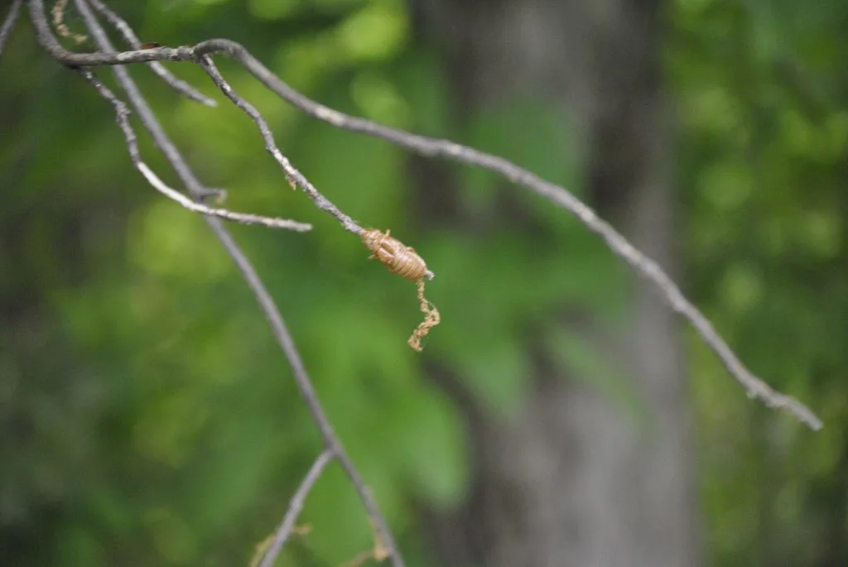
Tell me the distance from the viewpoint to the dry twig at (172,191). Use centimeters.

36.0

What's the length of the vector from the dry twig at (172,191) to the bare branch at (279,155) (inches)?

1.6

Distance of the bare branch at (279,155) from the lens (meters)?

0.338

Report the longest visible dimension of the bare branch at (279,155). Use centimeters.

8.9

